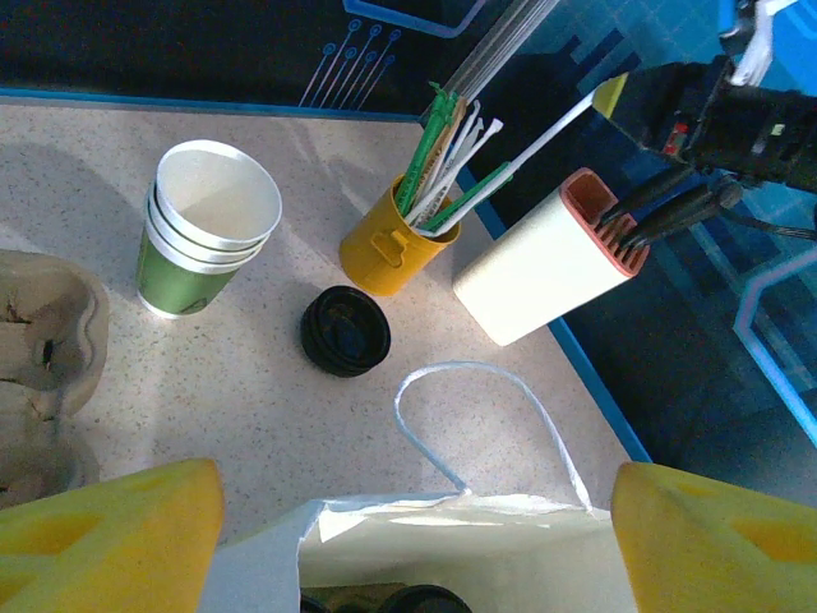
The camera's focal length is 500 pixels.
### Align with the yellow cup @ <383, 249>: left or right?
left

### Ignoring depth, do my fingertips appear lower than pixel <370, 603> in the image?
no

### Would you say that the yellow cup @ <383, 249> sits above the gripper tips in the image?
yes

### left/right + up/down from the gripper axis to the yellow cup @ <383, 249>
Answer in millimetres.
36 left, 115 down

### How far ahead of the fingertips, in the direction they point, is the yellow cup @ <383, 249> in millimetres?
431

